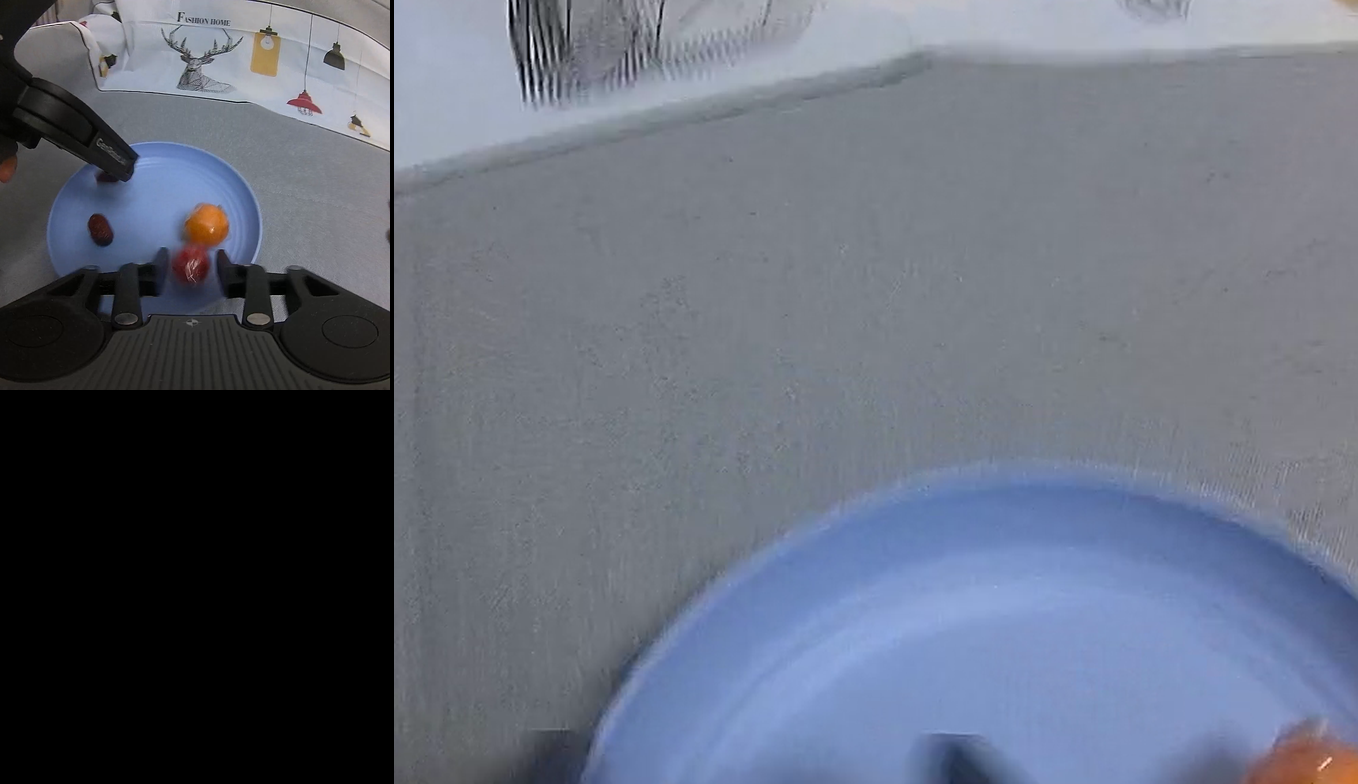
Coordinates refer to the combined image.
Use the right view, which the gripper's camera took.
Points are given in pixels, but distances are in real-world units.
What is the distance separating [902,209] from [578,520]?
0.472ft

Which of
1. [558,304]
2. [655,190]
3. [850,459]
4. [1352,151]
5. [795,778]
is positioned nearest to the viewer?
[795,778]

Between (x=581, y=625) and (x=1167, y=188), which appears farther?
(x=1167, y=188)

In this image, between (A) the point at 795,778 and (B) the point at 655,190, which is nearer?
(A) the point at 795,778

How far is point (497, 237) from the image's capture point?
30.6cm

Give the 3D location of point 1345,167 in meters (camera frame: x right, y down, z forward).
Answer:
(0.179, -0.089, 0.350)

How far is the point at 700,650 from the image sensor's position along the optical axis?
0.633ft

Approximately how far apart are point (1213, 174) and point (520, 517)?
10.03 inches

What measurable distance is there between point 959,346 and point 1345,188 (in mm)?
175

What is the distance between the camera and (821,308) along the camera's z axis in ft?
0.943

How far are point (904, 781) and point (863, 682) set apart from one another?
0.023m

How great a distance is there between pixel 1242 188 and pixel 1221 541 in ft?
0.544

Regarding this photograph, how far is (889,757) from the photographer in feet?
0.643

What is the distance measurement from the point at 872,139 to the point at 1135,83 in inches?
4.43

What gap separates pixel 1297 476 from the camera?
0.256m

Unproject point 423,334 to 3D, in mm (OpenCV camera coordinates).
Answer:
(-133, -19, 278)

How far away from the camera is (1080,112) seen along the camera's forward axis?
1.173 ft

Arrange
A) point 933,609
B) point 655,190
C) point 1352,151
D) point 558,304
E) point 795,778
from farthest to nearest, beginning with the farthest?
point 1352,151 > point 655,190 > point 558,304 > point 933,609 > point 795,778

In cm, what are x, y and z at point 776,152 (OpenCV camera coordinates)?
(-3.2, -8.1, 33.4)

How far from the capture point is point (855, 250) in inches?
11.98

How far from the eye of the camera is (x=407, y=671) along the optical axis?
20.9 centimetres

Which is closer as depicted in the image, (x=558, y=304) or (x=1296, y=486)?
(x=1296, y=486)

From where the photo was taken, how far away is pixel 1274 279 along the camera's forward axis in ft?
1.005
